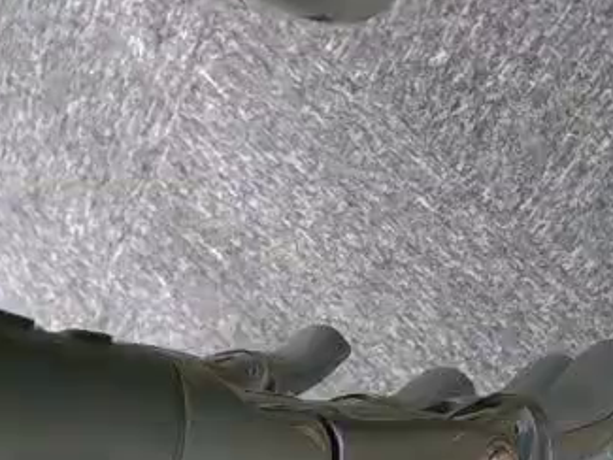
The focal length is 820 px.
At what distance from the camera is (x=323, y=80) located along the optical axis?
2.714 ft

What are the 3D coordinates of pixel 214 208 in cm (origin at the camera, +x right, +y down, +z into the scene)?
(-10.5, -2.5, 99.4)

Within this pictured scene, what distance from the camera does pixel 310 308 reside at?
3.102 feet

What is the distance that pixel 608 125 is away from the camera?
65.1 cm

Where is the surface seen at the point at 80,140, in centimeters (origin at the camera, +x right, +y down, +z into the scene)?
(-28.6, -11.5, 110.9)

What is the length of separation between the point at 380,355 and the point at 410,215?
17.8cm

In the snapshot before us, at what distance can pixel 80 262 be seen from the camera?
3.963 ft

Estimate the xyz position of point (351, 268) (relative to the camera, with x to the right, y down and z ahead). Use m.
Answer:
(0.052, 0.042, 0.887)

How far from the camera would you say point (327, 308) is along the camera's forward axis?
0.928 metres

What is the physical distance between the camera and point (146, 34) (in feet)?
3.168

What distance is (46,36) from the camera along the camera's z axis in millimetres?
1081

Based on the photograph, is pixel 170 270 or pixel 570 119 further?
pixel 170 270

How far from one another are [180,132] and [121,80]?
0.344ft

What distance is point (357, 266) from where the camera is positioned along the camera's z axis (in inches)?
34.65

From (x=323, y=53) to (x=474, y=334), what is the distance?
0.318 m

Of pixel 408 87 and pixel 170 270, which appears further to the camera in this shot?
pixel 170 270

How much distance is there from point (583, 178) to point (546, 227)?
62mm

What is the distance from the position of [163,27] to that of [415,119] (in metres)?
0.335

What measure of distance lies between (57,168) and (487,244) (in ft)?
2.128

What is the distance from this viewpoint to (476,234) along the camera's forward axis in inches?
30.33
